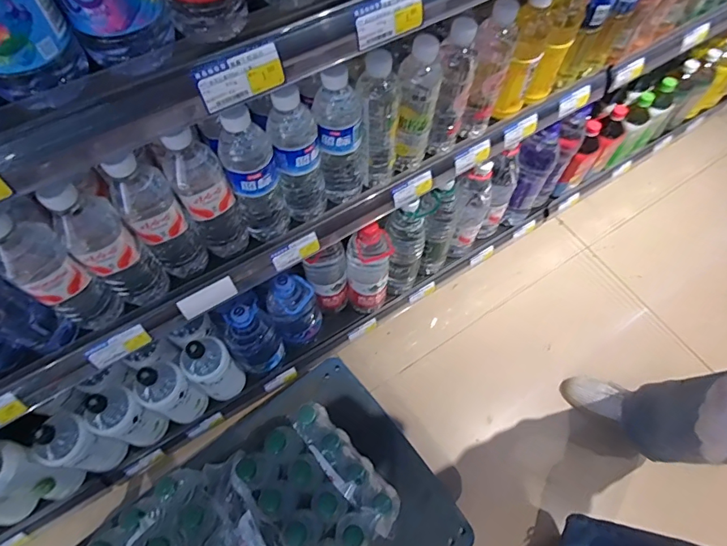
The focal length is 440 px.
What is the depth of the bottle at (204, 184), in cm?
56.4
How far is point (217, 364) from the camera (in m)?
0.826
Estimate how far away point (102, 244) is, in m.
0.495
